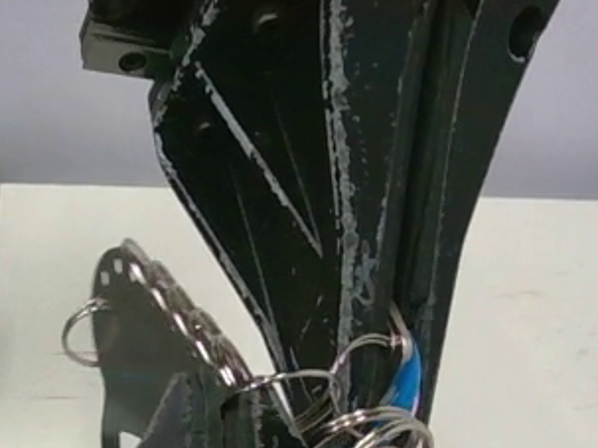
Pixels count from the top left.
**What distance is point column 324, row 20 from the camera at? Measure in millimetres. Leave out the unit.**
145

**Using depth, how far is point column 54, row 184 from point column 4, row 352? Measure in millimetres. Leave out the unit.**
211

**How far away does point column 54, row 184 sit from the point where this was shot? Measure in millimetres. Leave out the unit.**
724

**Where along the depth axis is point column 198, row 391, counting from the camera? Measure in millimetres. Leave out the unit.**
132

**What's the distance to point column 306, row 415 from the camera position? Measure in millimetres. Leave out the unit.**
158

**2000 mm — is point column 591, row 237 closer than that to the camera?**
yes

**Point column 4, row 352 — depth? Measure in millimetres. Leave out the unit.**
550

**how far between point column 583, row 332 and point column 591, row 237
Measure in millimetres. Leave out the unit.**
154

